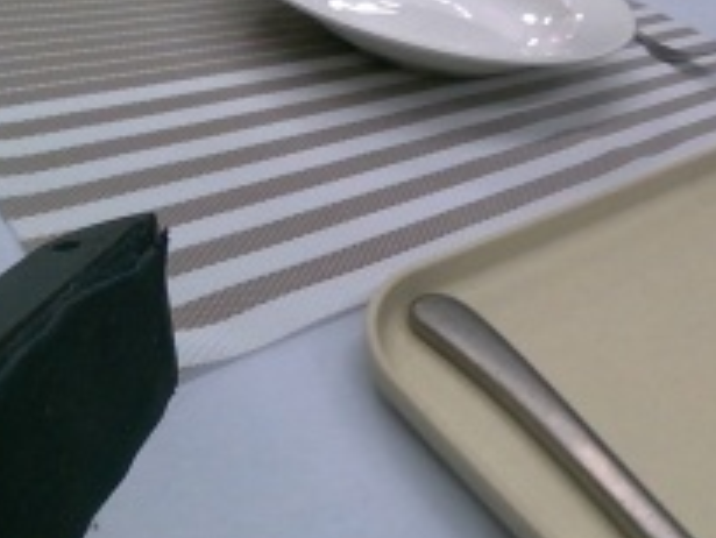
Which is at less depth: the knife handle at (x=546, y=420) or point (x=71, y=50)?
the knife handle at (x=546, y=420)

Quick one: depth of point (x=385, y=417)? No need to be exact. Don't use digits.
eight inches

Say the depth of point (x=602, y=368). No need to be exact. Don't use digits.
nine inches

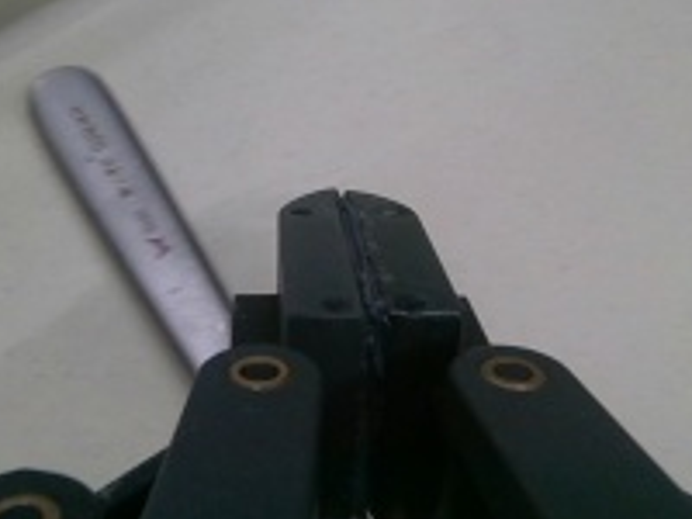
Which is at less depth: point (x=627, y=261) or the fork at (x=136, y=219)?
the fork at (x=136, y=219)

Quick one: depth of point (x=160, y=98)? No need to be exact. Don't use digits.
five inches

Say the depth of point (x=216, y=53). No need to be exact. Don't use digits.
five inches

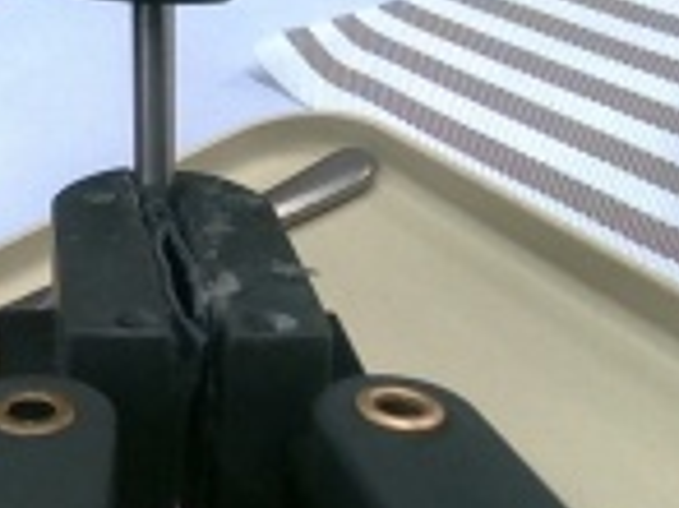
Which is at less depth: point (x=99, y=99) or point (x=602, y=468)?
point (x=602, y=468)

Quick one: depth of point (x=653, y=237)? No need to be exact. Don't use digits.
eleven inches

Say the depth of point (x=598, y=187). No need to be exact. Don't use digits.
twelve inches

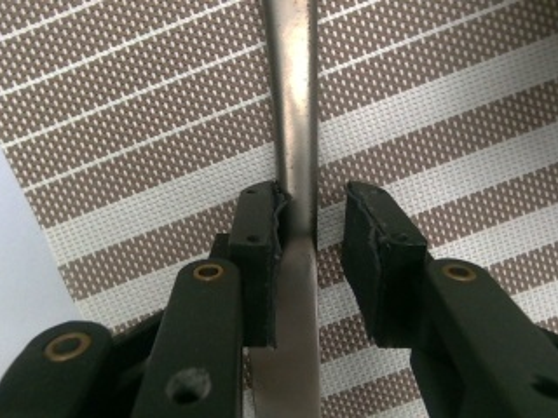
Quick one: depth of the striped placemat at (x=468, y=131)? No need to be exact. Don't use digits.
four inches

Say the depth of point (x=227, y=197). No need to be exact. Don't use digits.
four inches

